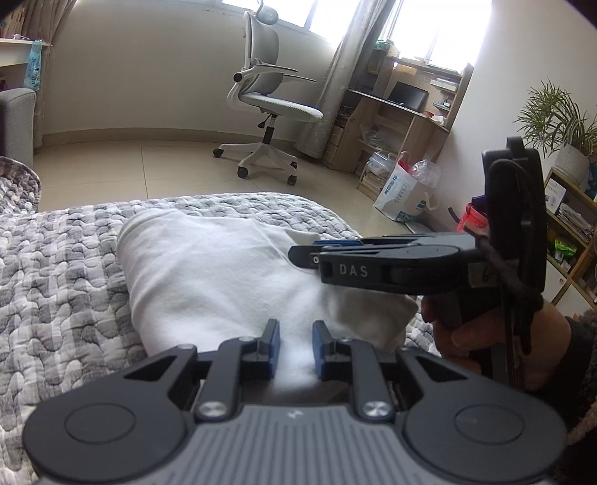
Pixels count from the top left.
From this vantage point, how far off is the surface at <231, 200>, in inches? 13.9 in or so.
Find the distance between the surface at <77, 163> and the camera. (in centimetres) About 111.3 cm from the camera.
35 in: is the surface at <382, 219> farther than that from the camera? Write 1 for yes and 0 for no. 1
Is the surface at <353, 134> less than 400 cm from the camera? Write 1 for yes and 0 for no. 1
